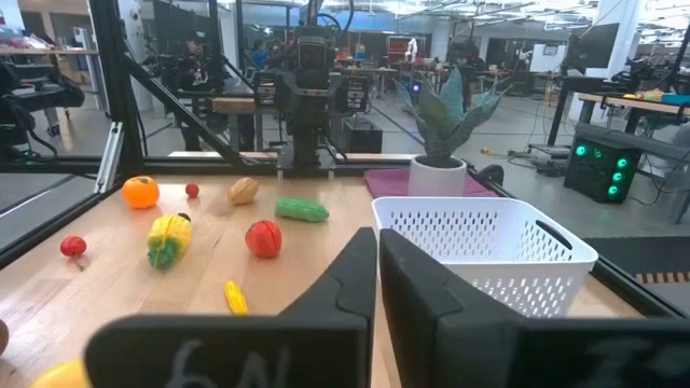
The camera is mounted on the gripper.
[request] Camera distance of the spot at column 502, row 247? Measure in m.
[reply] 0.452 m
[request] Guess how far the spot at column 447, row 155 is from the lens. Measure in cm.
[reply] 61.7 cm
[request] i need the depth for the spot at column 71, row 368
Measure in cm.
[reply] 23.7 cm
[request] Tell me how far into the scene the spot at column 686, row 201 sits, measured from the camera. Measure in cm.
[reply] 265.5 cm
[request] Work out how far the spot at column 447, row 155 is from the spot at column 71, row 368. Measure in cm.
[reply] 56.1 cm
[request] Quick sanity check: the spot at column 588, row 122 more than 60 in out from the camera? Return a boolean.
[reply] true
